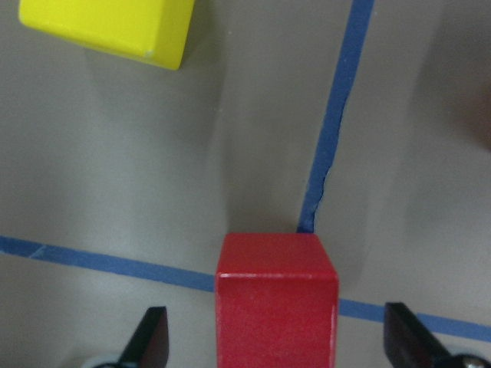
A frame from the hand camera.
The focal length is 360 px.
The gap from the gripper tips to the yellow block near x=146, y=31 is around 5 inches.
